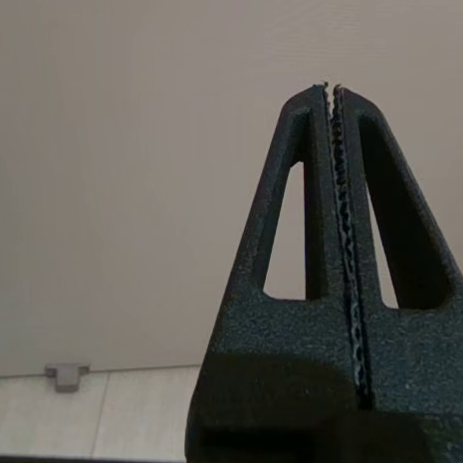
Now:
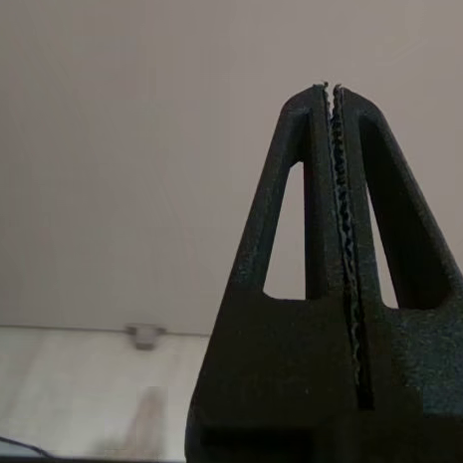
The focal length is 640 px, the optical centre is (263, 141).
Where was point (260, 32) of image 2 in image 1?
[169, 17]
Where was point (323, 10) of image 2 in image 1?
out of view
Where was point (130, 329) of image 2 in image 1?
[50, 371]
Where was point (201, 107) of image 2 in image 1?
[112, 105]
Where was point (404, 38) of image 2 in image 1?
[318, 17]
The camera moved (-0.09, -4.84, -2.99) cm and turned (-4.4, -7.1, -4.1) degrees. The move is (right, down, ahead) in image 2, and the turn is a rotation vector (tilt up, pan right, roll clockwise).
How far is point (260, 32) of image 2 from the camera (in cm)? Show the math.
Same point in image 1: (169, 17)
Lens distortion: small
Without the rotation = (169, 17) rotated by (4.4, 7.1, 4.1) degrees = (259, -37)
Disparity in y = -37 − 32 = -69 px
Pixels from centre = -37 − 141 = -178 px
Depth = (focal length × move down − pixels from centre × move ahead) / disparity = (640 × (-4.84) − (-178) × (-2.99)) / (-69) = (-3097.6 − 532.22) / (-69) = -3629.82 / (-69) = 52.6 cm
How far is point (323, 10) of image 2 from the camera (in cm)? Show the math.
Same point in image 1: out of view, so can't triangulate
Estimated depth ≈ 50.8 cm
